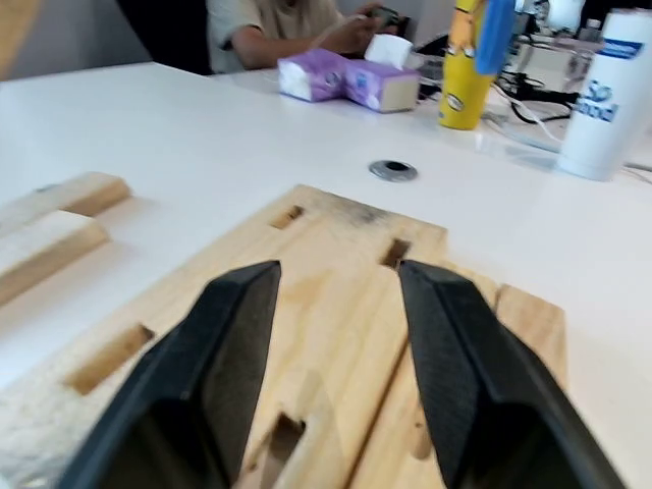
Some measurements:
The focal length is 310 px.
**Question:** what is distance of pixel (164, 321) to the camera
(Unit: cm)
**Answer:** That's 15.0 centimeters.

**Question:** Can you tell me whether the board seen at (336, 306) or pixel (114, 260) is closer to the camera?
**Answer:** I'd say the board seen at (336, 306).

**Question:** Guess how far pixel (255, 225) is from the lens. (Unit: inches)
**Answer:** Roughly 8.7 inches from the viewpoint.

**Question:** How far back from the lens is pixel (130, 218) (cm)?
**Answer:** Looks like 25.5 centimeters.

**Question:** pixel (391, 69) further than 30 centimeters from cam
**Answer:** yep

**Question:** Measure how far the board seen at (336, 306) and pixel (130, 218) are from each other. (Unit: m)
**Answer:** 0.200 meters or so.

